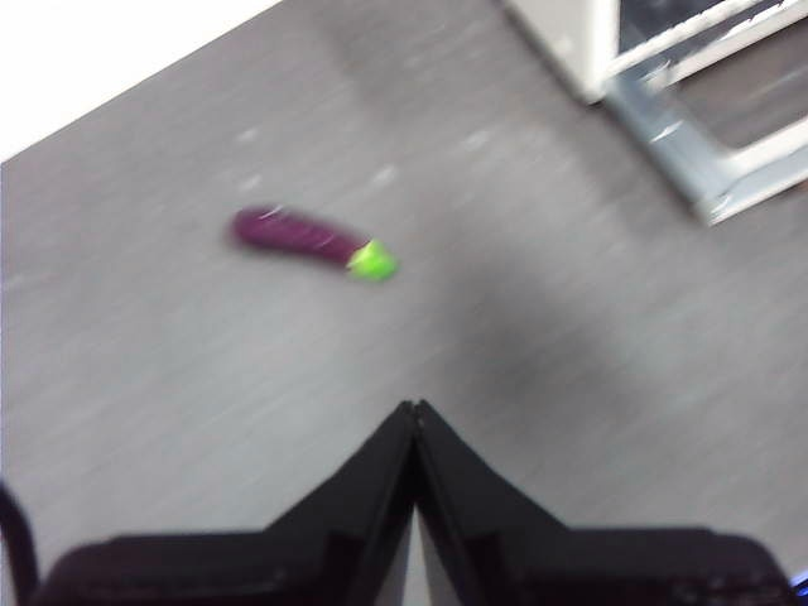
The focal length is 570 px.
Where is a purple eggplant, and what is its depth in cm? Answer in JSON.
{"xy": [273, 227], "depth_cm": 51.7}
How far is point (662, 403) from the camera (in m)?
0.396
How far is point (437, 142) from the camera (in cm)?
56.1
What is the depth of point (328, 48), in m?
0.675
